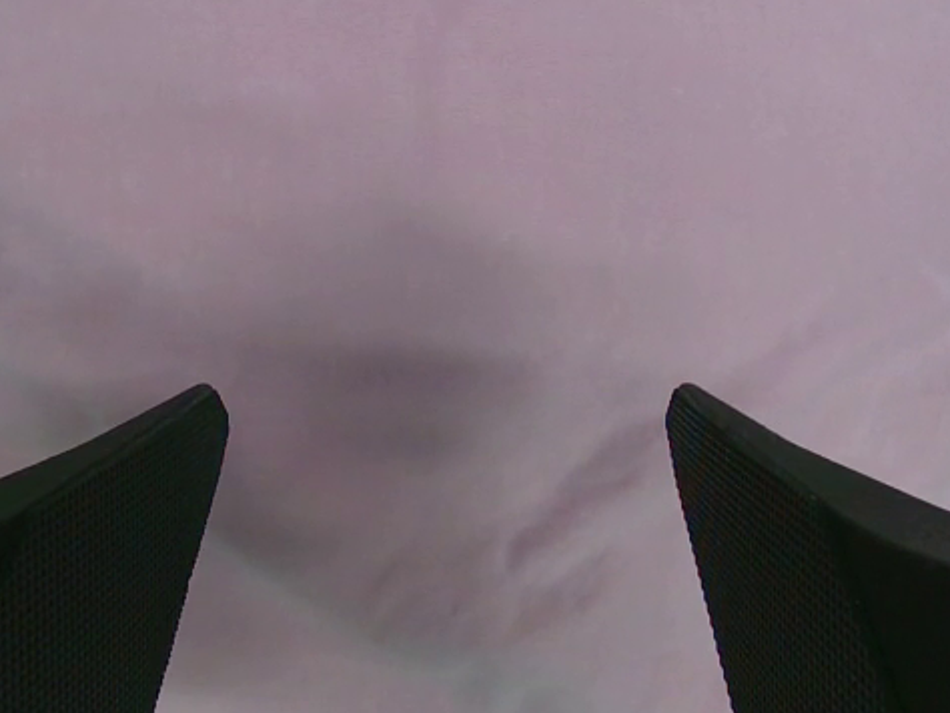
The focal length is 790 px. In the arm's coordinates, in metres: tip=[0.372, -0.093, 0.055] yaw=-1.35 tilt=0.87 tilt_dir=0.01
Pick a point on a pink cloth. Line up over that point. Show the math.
Pink cloth: pixel (443, 137)
Going straight down, the gripper lands at: (408, 380)
Offset right in the image: about 0.008 m
Offset up in the image: about 0.058 m
Image right, in the arm's axes = (cos(yaw), sin(yaw)) = (cos(-1.35), sin(-1.35)) = (0.219, -0.976)
Image up, in the arm's axes = (-sin(yaw), cos(yaw)) = (0.976, 0.219)
Move = offset right * image right + offset up * image up = 0.008 * (0.219, -0.976) + 0.058 * (0.976, 0.219) = (0.058, 0.005) m
Target = tip + move = (0.372, -0.093) + (0.058, 0.005) = (0.430, -0.088) m
Length of the move = sqrt(0.058^2 + 0.005^2) = 0.058 m
Lined up to begin with (within 0.02 m)? 0.058 >= 0.02, so no
